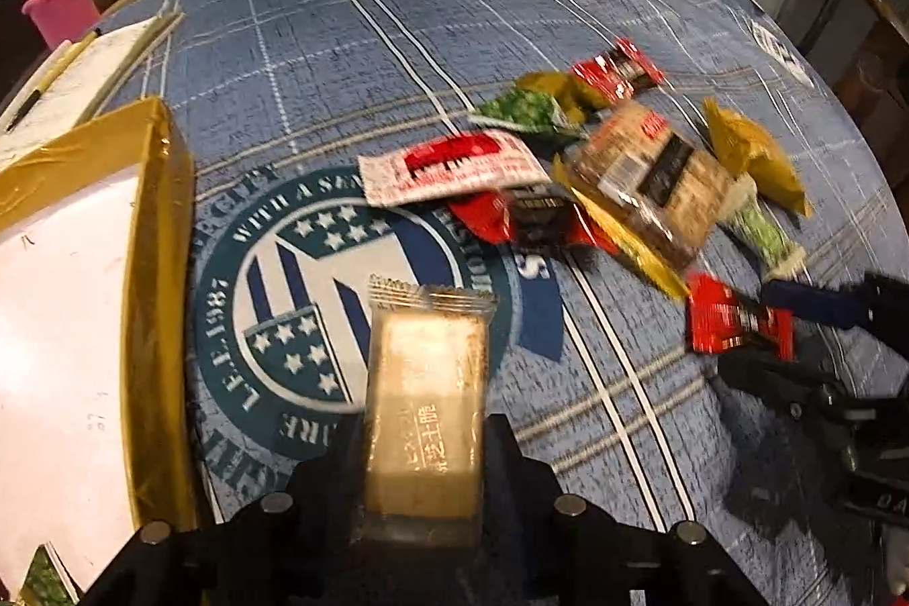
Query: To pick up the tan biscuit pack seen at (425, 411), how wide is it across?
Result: 3.3 centimetres
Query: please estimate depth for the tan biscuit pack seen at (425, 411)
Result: 11.3 centimetres
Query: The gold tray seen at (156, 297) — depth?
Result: 11.4 centimetres
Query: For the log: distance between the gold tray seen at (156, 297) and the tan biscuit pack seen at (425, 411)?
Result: 9.3 centimetres
